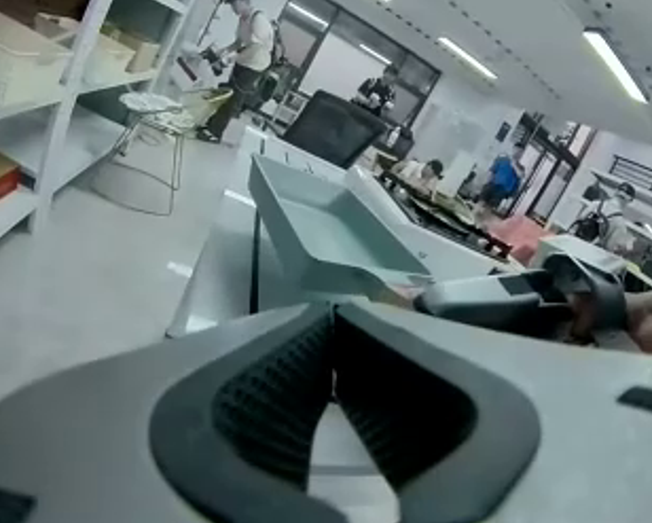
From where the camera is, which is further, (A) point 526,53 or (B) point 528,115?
(B) point 528,115

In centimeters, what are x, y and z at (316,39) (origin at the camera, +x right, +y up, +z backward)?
(-15.6, 315.1, -382.0)

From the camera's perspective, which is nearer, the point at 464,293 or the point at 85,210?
the point at 464,293

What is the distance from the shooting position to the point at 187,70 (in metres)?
2.351

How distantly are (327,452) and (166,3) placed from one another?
1.719m

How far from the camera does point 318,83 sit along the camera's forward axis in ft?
13.579

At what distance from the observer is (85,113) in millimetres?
1544

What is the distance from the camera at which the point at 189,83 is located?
2.420 m

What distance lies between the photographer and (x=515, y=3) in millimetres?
2333

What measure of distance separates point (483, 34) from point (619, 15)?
7.289ft

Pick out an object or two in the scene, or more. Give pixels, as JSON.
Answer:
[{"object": "pan", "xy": [322, 231]}]

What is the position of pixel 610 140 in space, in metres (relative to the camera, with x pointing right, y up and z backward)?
(4.262, 1.459, -3.560)

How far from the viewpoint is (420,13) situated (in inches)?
134.69

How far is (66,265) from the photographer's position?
41.63 inches

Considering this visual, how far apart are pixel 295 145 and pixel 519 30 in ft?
11.653

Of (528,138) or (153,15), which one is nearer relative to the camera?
(153,15)

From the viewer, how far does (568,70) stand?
3.090 metres

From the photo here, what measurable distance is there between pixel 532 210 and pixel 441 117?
195.3 centimetres
